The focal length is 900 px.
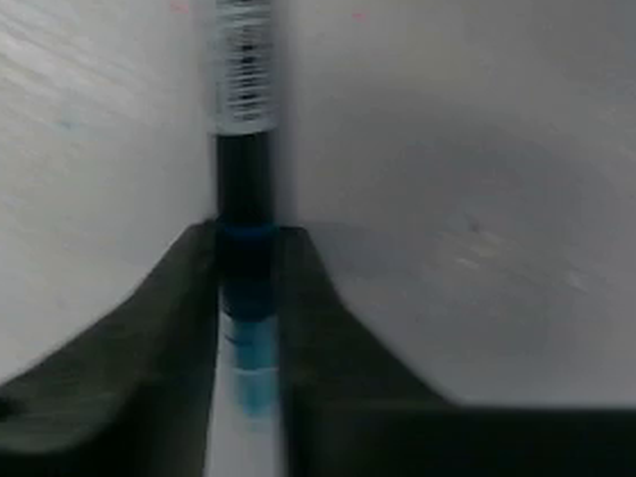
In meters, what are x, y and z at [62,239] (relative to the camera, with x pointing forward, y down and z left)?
(0.149, 0.000, 0.043)

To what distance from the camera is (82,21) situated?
0.427 ft

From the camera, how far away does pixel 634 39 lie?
131 mm

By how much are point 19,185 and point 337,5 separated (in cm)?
5.9

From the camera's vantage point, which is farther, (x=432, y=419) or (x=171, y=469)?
(x=171, y=469)

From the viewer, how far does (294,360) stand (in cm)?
9.2

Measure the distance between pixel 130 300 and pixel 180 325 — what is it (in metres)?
0.010

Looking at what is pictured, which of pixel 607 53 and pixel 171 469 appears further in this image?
pixel 607 53

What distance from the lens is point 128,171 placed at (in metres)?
0.142

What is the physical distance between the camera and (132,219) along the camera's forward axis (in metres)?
0.146

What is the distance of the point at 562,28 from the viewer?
0.130 m

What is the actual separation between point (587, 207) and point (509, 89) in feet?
0.080

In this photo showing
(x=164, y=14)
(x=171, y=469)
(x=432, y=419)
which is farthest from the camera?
(x=164, y=14)

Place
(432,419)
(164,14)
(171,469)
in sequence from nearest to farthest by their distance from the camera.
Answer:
(432,419)
(171,469)
(164,14)

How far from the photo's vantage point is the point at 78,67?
13.4cm

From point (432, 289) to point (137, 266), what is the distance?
0.050 m

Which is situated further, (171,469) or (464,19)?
(464,19)

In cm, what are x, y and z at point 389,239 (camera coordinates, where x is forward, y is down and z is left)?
(14.8, 0.0, -1.2)

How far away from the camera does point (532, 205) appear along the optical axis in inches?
5.68

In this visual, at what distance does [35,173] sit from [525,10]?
0.265ft

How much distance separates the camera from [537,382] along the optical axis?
0.161 m

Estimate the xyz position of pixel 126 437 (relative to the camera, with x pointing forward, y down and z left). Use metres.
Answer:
(0.068, 0.015, 0.015)
